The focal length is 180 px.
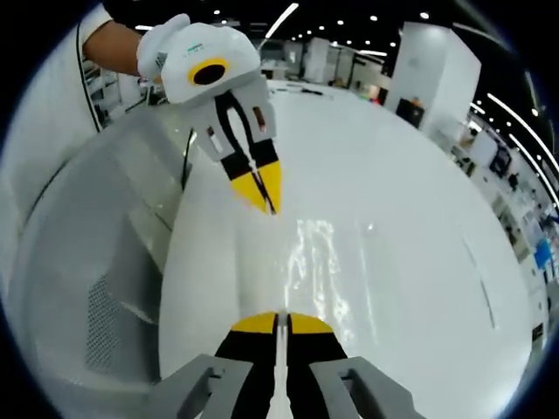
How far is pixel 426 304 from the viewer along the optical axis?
0.18m

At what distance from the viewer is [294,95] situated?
0.80 metres

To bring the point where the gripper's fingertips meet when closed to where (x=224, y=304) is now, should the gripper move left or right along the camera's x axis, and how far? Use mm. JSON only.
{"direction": "left", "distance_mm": 70}

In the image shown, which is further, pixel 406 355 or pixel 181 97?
pixel 406 355

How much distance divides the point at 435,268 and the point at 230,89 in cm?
37.5

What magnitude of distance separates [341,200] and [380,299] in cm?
17.2

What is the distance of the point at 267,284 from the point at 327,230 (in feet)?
0.37

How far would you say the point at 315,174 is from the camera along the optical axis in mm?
336

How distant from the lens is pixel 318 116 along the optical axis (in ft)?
1.90

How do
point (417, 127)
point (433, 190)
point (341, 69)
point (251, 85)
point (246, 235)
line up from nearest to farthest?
point (251, 85) < point (246, 235) < point (433, 190) < point (417, 127) < point (341, 69)

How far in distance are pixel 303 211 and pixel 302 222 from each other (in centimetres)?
2.0

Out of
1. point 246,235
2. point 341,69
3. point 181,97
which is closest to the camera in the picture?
point 181,97

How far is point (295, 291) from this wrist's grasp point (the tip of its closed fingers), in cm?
7.0

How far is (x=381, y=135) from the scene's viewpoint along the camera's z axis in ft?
1.85

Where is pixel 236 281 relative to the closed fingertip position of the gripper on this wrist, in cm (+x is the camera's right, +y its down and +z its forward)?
(-6.0, 1.1, 6.7)

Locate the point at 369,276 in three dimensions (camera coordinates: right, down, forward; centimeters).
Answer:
(11.6, 7.0, 21.2)

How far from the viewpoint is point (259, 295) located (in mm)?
188

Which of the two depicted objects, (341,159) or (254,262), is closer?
(254,262)

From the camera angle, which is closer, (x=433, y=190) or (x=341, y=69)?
(x=433, y=190)

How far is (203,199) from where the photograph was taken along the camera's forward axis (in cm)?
26.8

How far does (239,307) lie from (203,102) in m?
0.20

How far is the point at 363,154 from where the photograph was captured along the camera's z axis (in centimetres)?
42.5

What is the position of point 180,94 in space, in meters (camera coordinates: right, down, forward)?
(-0.073, -0.094, 0.098)

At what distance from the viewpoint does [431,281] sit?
20.8cm

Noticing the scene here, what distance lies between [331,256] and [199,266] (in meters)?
0.16

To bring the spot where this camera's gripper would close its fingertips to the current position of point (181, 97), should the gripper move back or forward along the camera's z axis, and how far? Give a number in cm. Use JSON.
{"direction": "back", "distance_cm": 2.7}

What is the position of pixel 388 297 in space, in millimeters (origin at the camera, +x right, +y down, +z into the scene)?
(139, 96, 194)
